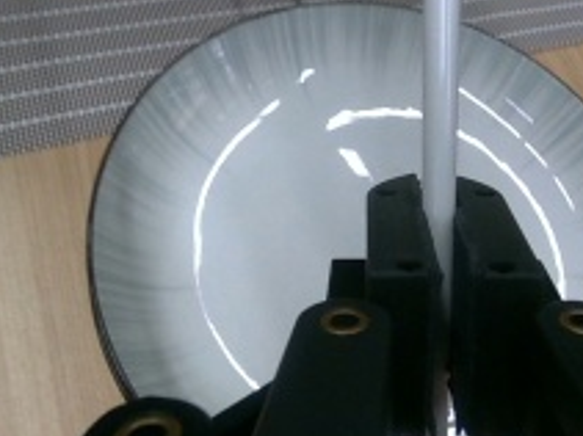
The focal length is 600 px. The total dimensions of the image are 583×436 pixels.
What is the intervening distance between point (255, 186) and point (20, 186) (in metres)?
0.08

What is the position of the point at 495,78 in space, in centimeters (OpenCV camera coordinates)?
(7.8, -5.3, 22.0)

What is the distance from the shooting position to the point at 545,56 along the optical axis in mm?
273

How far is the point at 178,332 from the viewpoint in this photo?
0.575 ft

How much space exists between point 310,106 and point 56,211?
0.307 feet

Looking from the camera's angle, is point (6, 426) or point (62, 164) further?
point (62, 164)

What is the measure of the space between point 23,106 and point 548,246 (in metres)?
0.20

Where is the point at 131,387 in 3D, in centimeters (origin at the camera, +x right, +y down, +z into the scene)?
(-3.7, 4.0, 14.9)

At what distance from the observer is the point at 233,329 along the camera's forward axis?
7.33 inches

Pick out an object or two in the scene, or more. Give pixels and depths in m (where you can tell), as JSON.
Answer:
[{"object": "white stick", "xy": [440, 37]}, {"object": "plate", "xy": [158, 230], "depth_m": 0.189}]

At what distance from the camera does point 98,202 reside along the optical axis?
0.17m

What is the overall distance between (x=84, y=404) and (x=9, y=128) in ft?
0.33

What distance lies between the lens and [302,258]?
200mm

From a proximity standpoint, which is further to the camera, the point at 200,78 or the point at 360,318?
the point at 200,78

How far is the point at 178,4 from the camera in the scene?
0.849 ft

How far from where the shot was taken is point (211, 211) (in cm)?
20.1

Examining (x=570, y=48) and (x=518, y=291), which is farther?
(x=570, y=48)

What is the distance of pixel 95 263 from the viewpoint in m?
0.16
